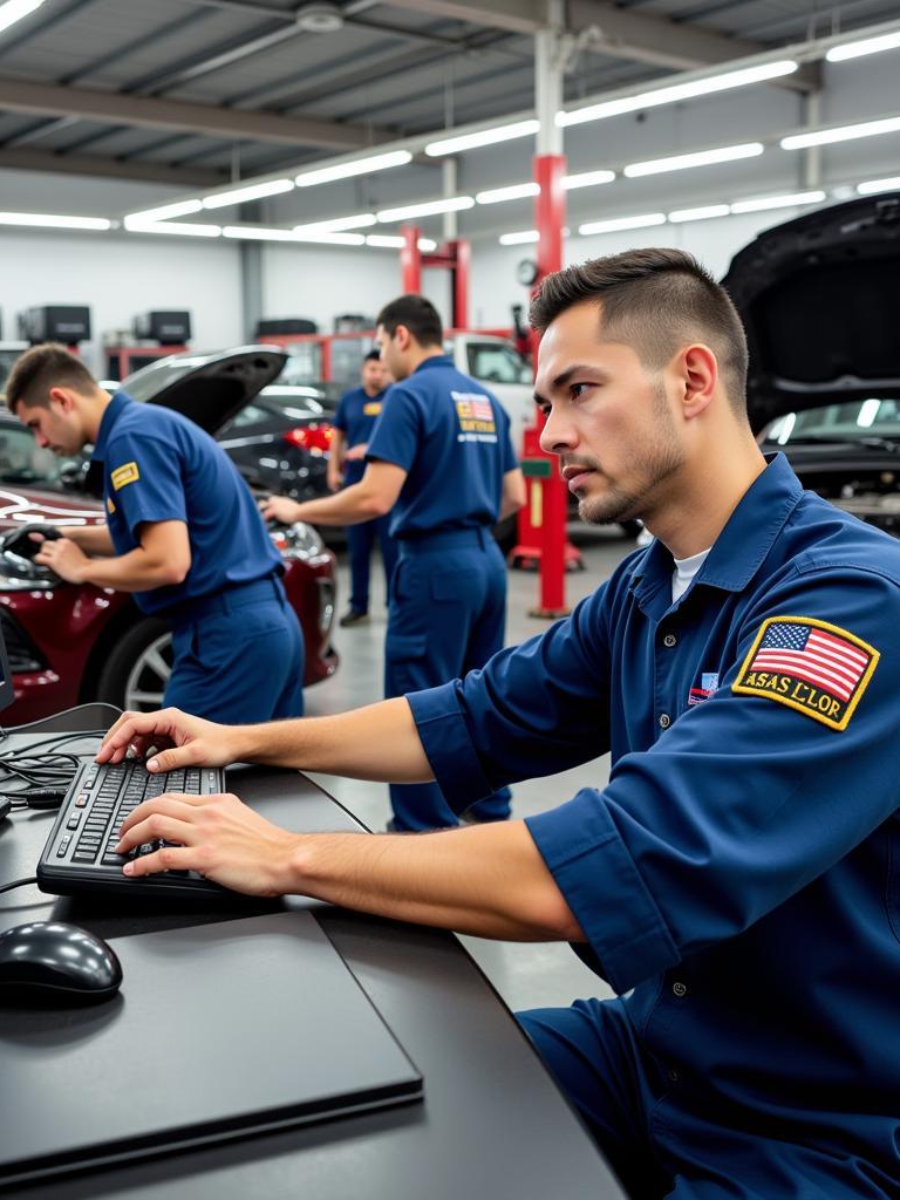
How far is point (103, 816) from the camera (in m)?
1.31
